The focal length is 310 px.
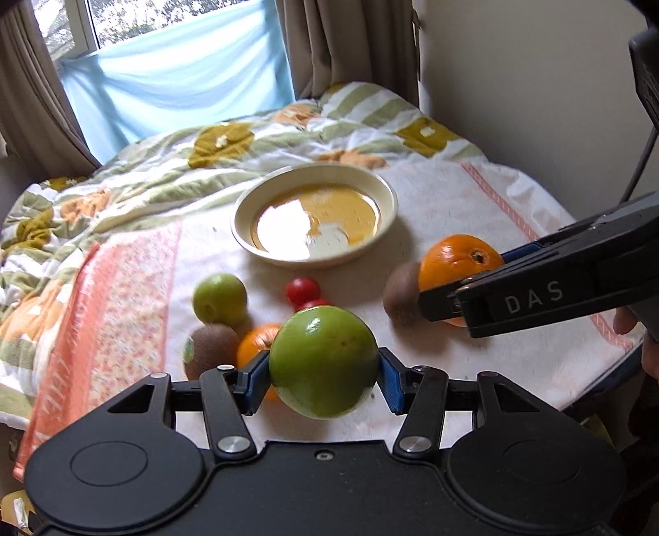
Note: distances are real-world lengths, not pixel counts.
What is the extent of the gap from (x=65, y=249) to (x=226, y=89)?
107.0cm

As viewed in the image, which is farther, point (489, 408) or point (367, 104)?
point (367, 104)

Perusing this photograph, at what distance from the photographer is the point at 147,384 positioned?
0.280ft

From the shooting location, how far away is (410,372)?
108mm

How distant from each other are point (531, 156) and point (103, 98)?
1.92 metres

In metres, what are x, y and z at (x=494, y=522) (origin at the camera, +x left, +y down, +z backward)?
(-0.030, 0.041, -0.035)

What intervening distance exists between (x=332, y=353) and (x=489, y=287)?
0.204 feet

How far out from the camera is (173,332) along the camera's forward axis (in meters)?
0.30

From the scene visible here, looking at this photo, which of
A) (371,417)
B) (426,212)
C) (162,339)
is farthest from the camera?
(426,212)

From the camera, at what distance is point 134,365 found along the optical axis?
0.902ft

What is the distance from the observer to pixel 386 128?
98.2 cm

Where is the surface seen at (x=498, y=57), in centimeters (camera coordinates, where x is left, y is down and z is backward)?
(-59.4, -78.1, -69.9)

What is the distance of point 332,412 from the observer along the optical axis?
12.0 cm

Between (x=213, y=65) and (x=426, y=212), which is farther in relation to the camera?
(x=213, y=65)

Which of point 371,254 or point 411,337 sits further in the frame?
point 371,254

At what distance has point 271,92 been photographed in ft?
4.37

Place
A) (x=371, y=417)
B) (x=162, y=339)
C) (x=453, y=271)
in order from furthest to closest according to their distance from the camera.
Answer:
1. (x=162, y=339)
2. (x=371, y=417)
3. (x=453, y=271)

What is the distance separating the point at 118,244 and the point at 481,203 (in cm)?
56.1

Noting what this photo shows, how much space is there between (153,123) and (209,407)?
1702mm

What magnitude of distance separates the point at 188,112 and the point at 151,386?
1639mm

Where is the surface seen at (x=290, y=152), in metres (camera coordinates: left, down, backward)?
(0.102, -0.397, -0.850)

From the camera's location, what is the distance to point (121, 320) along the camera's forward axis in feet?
1.03

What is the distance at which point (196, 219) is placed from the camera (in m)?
0.43
